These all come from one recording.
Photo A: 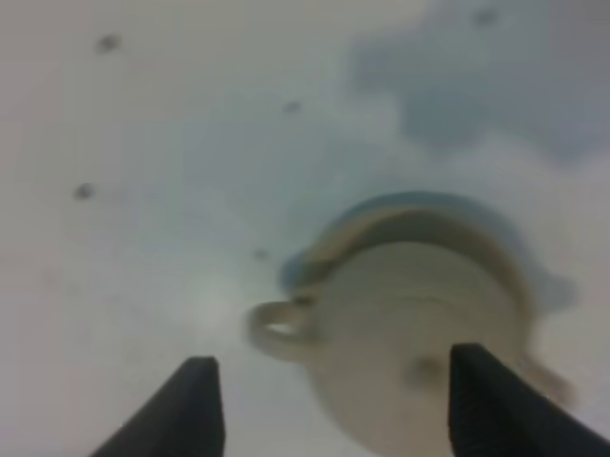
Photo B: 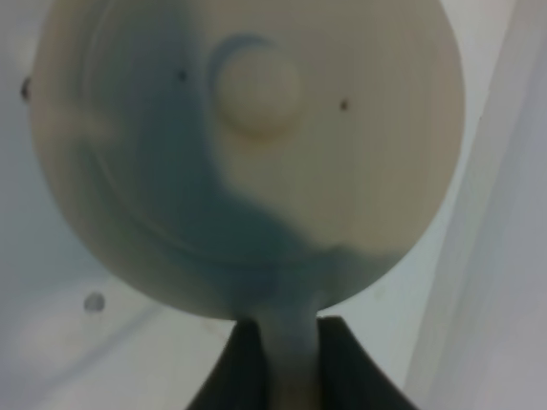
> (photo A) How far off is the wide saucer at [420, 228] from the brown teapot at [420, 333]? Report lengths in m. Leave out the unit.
0.047
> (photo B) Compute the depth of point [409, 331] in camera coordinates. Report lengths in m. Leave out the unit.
0.369
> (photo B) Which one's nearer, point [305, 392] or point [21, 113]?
point [305, 392]
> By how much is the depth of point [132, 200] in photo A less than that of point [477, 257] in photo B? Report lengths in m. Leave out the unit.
0.098
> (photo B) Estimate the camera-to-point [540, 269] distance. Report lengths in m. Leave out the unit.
0.361
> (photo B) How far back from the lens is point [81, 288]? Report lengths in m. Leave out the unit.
0.189
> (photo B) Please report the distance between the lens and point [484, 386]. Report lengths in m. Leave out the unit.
0.392
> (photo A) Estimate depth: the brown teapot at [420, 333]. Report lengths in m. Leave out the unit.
0.246
